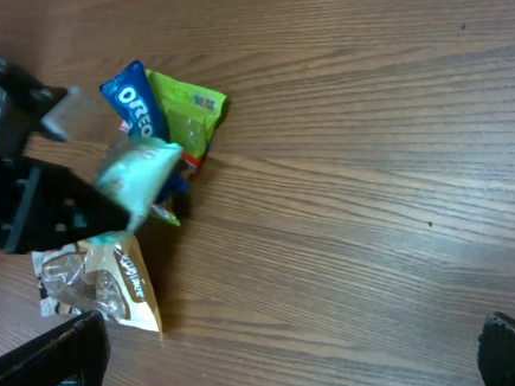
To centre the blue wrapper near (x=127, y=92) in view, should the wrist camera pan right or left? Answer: left
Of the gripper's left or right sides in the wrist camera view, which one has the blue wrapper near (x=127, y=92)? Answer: left
